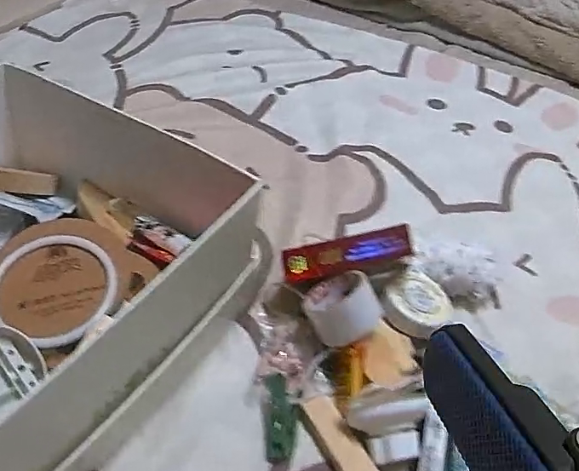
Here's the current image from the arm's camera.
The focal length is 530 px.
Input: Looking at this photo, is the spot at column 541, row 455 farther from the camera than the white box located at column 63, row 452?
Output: nope
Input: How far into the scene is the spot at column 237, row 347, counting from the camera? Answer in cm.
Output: About 35.6 cm.
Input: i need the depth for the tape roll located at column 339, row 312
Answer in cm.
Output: About 31.6 cm.
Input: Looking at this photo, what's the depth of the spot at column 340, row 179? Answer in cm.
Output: It's roughly 49.6 cm from the lens.
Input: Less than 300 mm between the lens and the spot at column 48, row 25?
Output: nope
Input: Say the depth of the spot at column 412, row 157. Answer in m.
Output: 0.523 m.
